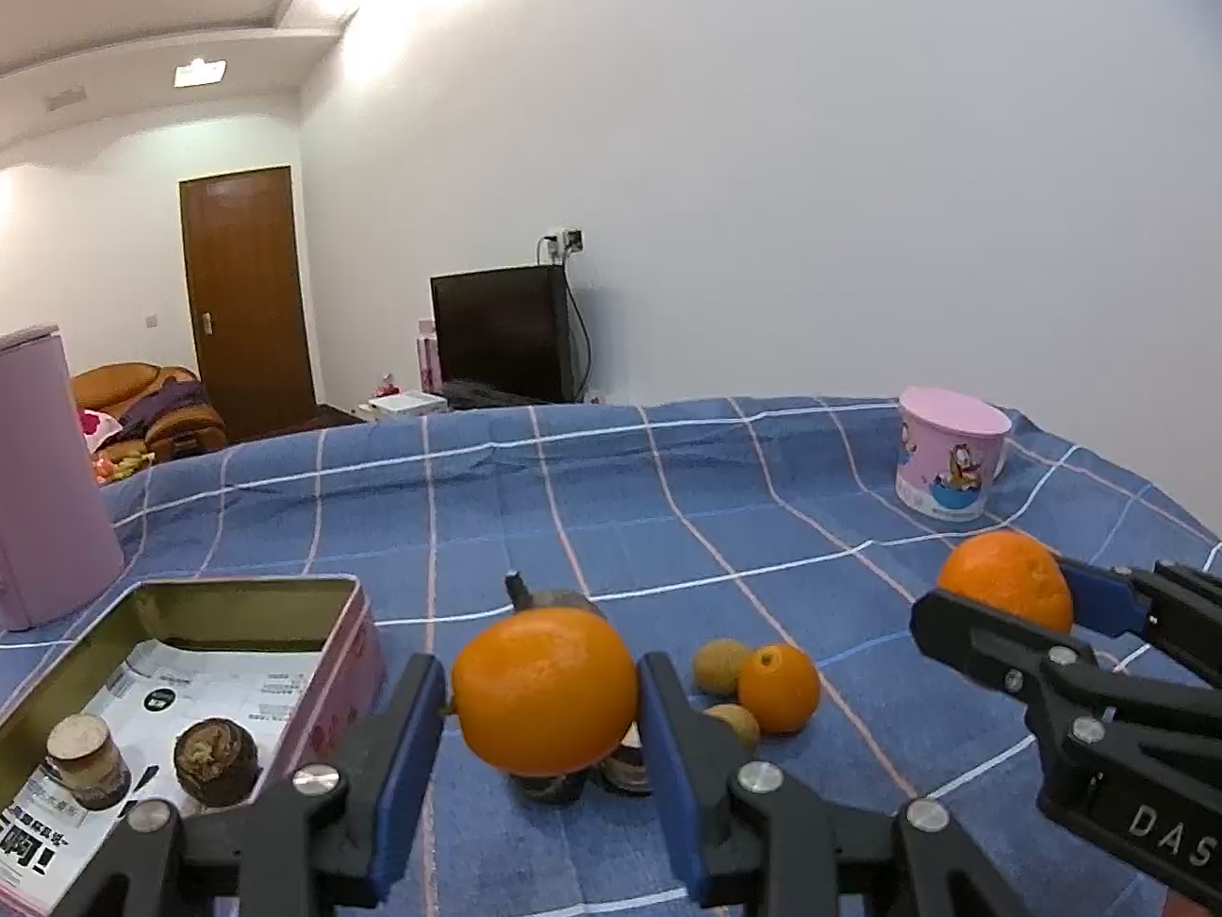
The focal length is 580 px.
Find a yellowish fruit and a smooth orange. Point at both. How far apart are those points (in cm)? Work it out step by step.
Yellowish fruit: at (719, 659), depth ≈ 23.3 cm
Smooth orange: at (546, 685), depth ≈ 10.4 cm
Gap in the image plane ≈ 8.1 cm
Depth gap = 23.3 - 10.4 = 12.9 cm
Straight-line distance = sqrt(gap in the image plane^2 + depth gap^2) = sqrt(8.1^2 + 12.9^2) = 15.2 cm
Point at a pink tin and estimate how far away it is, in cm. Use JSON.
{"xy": [949, 434], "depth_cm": 34.7}
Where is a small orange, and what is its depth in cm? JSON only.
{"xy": [777, 680], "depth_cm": 20.1}
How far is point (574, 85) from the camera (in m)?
1.391
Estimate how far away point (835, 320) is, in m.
1.067
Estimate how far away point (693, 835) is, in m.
0.071
